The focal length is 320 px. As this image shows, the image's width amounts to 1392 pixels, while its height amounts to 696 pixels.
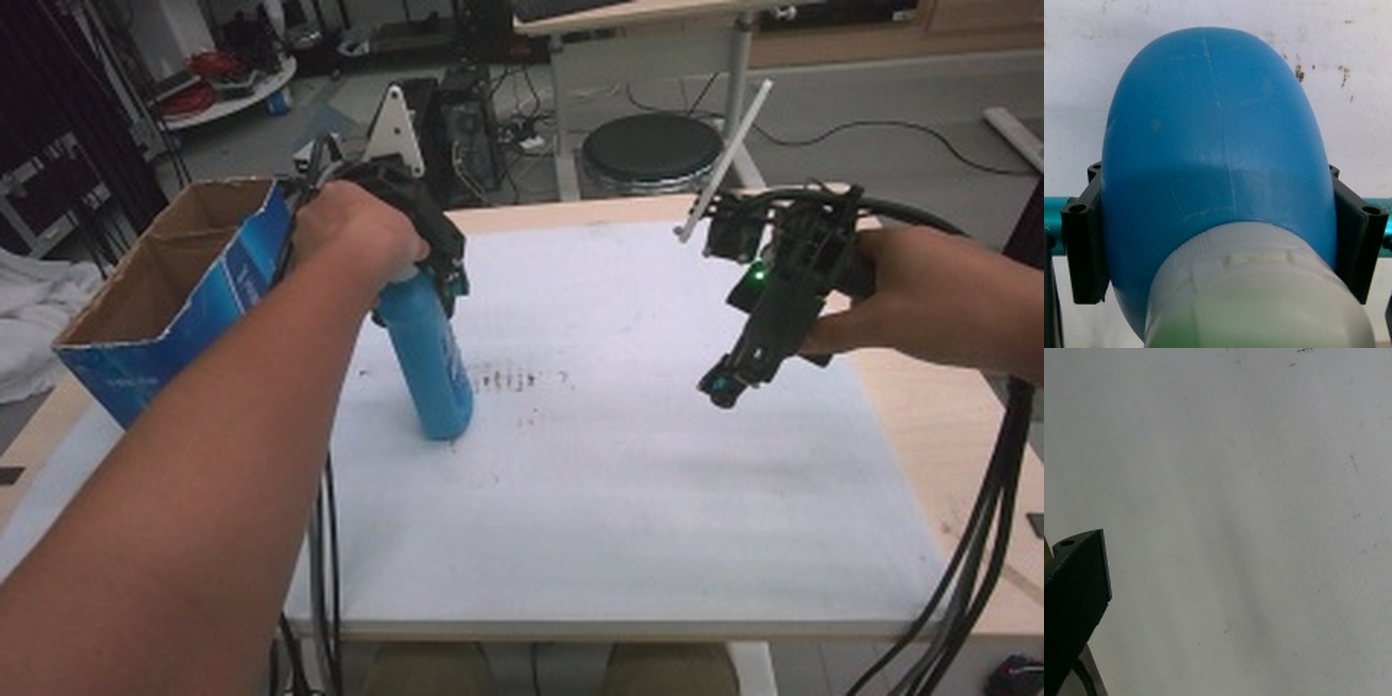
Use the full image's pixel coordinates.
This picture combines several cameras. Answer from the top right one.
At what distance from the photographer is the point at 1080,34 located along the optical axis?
0.192 meters

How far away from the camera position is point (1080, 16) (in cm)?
18.9

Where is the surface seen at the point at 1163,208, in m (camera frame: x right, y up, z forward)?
(-0.013, -0.008, 0.075)

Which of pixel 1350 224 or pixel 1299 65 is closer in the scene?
pixel 1350 224

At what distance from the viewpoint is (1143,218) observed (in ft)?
0.251

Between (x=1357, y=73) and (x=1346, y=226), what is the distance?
0.179m

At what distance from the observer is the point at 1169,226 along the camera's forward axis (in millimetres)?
74

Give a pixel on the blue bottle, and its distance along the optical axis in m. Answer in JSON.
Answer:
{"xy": [1215, 145], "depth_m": 0.078}

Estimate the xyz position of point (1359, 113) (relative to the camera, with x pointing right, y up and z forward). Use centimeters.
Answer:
(10.2, 4.4, 24.3)

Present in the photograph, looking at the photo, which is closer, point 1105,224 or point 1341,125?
point 1105,224

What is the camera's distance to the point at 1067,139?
20.9 centimetres

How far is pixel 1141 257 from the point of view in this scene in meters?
0.076

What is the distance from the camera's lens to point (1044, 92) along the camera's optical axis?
19.8 cm

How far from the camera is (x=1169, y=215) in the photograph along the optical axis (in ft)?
0.244

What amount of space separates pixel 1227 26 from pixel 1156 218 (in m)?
0.172

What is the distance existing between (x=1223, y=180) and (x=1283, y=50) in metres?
0.173

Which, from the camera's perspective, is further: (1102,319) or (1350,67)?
(1102,319)

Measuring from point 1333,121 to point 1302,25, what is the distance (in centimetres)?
7.1
